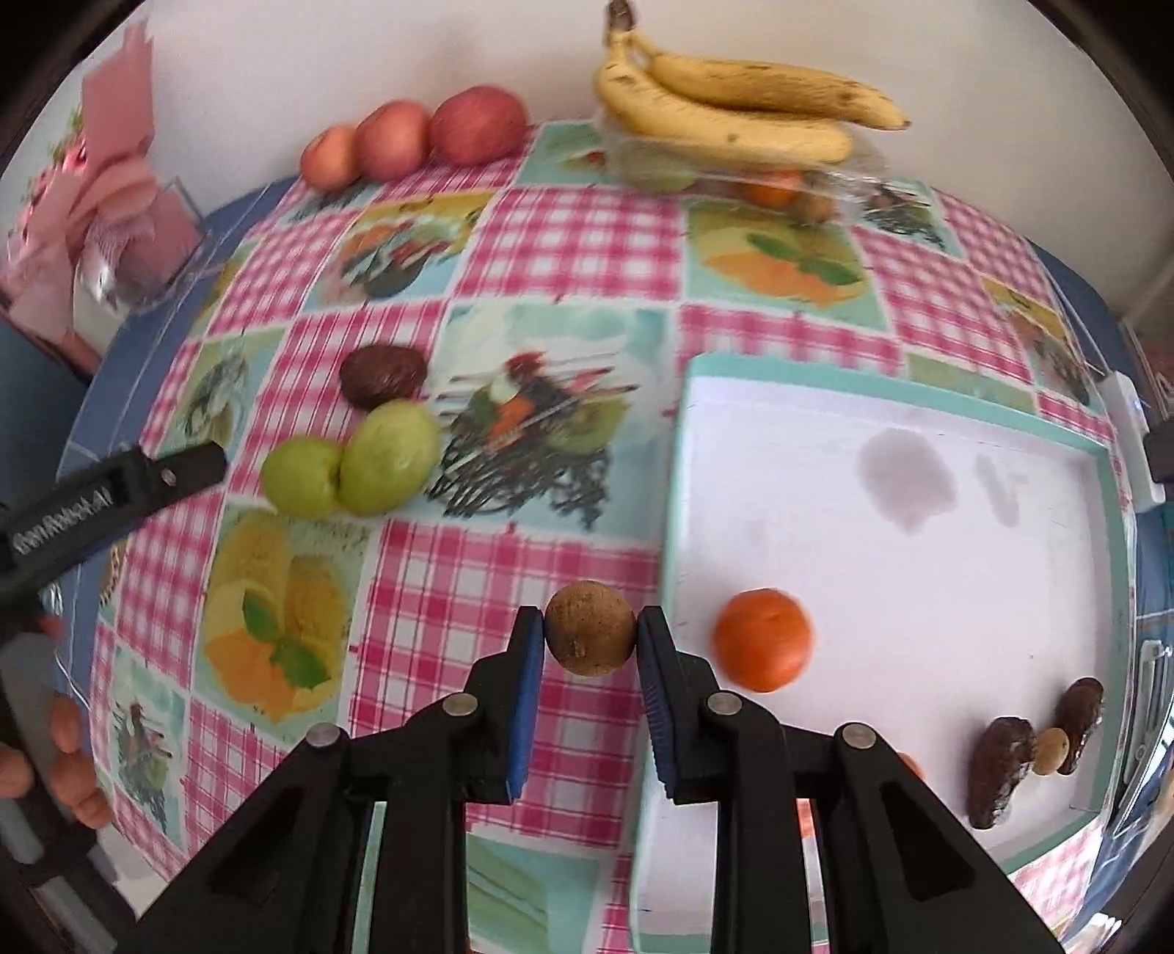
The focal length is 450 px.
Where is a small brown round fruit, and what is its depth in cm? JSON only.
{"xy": [588, 617], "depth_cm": 11.6}
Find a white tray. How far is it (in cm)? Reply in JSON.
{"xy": [947, 538], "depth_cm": 16.1}
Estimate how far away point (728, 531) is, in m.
0.17
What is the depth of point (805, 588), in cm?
16.3
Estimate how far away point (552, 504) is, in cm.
18.8
